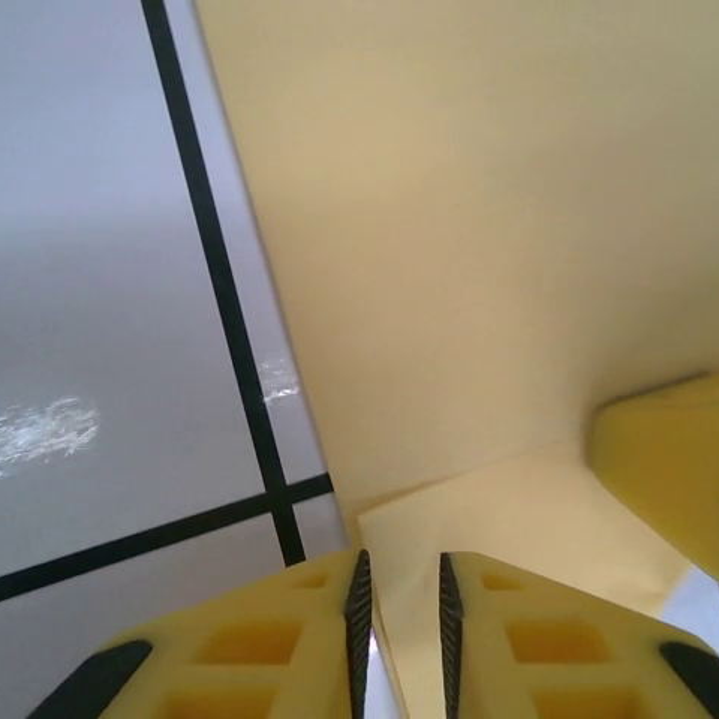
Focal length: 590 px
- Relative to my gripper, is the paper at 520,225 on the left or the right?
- Hmm, right.
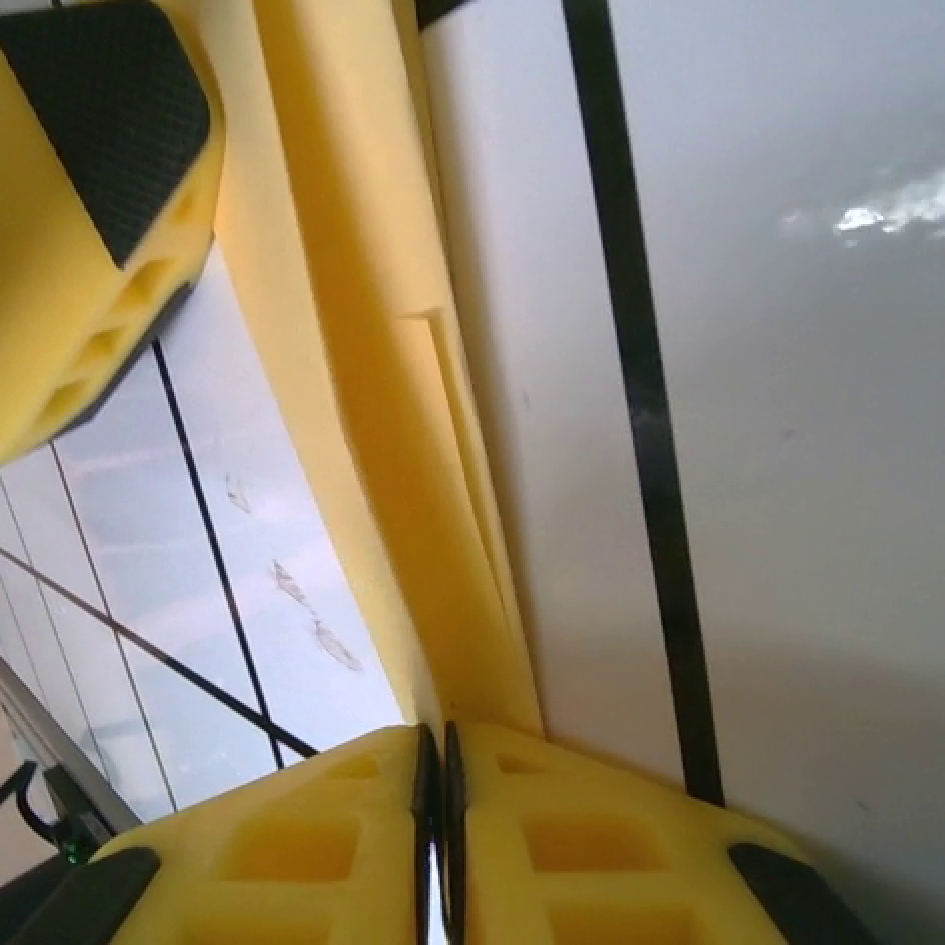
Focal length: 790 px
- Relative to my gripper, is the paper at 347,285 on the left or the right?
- Hmm, left.
